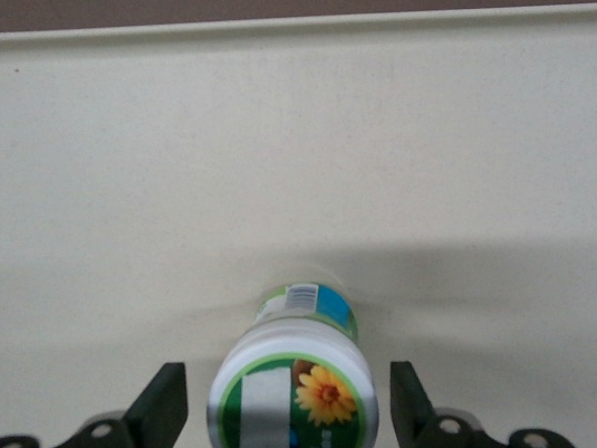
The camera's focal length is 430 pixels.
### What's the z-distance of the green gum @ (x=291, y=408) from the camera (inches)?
It's 5.3in away.

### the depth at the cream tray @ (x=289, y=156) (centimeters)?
I'd estimate 20.8cm.

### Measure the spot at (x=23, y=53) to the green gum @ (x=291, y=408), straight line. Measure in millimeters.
About 205mm.

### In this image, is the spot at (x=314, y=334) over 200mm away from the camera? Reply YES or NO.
NO

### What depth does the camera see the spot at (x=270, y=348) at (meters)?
Somewhere near 0.134m.

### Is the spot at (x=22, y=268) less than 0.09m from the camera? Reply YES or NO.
NO

